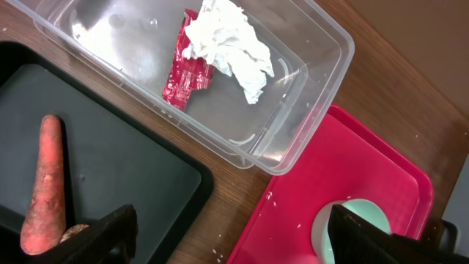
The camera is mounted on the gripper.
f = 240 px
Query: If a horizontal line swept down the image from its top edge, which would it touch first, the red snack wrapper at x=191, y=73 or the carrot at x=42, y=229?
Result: the red snack wrapper
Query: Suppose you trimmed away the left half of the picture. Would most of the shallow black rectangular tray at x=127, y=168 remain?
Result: no
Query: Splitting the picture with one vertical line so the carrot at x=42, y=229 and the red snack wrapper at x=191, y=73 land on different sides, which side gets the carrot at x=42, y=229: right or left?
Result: left
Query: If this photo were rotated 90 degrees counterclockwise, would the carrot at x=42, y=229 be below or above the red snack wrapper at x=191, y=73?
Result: below
